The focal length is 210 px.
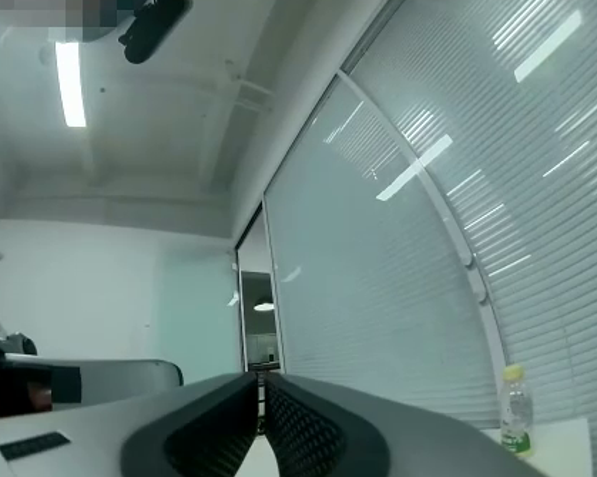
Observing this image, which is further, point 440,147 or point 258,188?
point 258,188

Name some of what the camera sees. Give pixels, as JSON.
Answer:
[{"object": "bottle", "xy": [513, 409]}]

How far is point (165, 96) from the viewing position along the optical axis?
1723 millimetres

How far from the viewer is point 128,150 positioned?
204.2 centimetres

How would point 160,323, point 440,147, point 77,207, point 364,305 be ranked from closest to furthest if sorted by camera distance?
point 440,147
point 364,305
point 160,323
point 77,207

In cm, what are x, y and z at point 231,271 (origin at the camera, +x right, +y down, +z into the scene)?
(-72.4, 34.9, 222.7)

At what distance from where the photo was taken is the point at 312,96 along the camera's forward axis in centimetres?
126.4

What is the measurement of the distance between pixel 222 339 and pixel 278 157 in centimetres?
167.5

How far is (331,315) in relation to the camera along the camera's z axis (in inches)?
35.78

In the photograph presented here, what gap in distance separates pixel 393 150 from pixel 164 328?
209.1 cm

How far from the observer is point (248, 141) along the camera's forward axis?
2401 millimetres

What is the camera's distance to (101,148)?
1.857 metres

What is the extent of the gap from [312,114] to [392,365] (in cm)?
135.2

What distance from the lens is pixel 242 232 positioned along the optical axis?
216.7 centimetres

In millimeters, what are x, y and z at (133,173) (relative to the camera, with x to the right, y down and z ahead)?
(-2130, -942, 2321)

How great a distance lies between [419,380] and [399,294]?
276 millimetres

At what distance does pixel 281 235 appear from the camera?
1424 millimetres

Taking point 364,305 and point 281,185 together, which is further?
point 281,185
